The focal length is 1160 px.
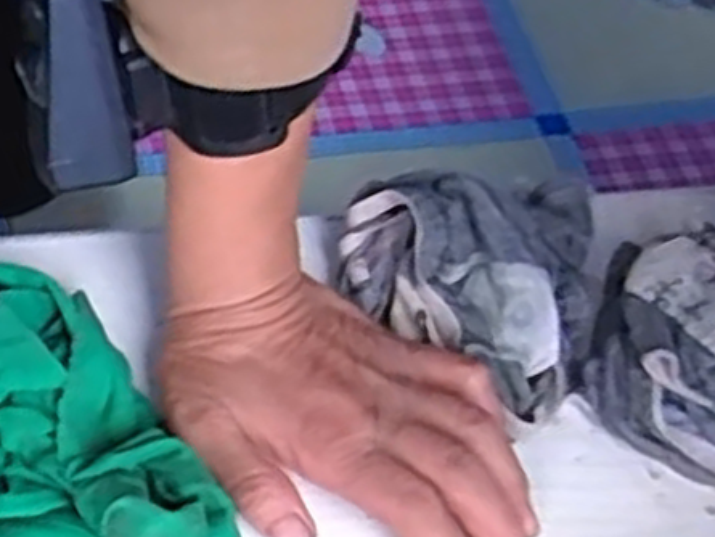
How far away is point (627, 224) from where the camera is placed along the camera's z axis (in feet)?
1.831

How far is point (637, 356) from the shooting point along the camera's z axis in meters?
0.468

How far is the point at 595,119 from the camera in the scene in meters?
0.769

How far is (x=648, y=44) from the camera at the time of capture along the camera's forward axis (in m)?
0.821

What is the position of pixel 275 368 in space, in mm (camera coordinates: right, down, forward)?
(-31, 38, 433)

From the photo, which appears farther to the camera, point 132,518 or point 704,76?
point 704,76

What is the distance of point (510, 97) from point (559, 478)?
1.201 ft

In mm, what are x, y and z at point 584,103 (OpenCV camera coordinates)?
(143, -105, 779)

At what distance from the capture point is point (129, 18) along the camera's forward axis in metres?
0.369

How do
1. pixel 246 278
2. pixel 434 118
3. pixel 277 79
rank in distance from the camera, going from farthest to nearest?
pixel 434 118, pixel 246 278, pixel 277 79

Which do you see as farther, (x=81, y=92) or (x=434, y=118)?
(x=434, y=118)

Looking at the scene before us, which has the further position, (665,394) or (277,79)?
(665,394)

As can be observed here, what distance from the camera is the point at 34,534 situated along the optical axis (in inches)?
15.61

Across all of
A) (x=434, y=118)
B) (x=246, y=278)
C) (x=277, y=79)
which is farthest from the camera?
(x=434, y=118)

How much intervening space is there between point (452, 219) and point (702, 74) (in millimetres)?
385

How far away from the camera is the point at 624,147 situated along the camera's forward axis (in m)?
0.768

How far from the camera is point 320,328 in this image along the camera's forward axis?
0.454 metres

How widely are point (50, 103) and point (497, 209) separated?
193 millimetres

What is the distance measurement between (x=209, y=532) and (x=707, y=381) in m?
0.205

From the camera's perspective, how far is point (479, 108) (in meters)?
0.764

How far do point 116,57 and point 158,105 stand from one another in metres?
0.025

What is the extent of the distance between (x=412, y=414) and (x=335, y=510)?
4.7 centimetres

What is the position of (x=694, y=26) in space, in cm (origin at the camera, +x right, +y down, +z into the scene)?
(22.5, -16.3, 83.4)
